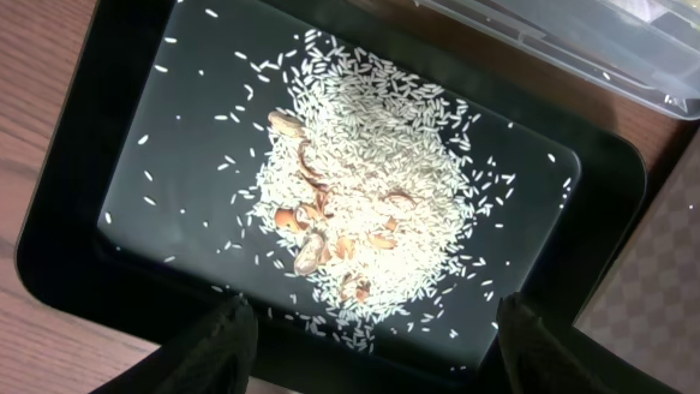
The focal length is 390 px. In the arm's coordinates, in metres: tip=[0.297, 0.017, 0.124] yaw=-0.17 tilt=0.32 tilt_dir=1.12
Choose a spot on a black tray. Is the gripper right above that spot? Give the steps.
Black tray: pixel (133, 296)
Where the gripper would land: (350, 204)
Gap right in the picture ~ -0.119 m
Gap up in the picture ~ -0.048 m
Picture right, in the arm's axes = (cos(yaw), sin(yaw)) = (cos(-0.17), sin(-0.17)) = (0.986, -0.169)
Picture up, in the arm's axes = (-sin(yaw), cos(yaw)) = (0.169, 0.986)
Move = gap right * picture right + gap up * picture up = -0.119 * (0.986, -0.169) + (-0.048) * (0.169, 0.986) = (-0.125, -0.027) m
Target = tip + move = (0.297, 0.017) + (-0.125, -0.027) = (0.172, -0.010) m
Distance to move = sqrt((-0.125)**2 + (-0.027)**2) = 0.128 m
Lined up (within 0.02 m)? 0.128 >= 0.02, so no
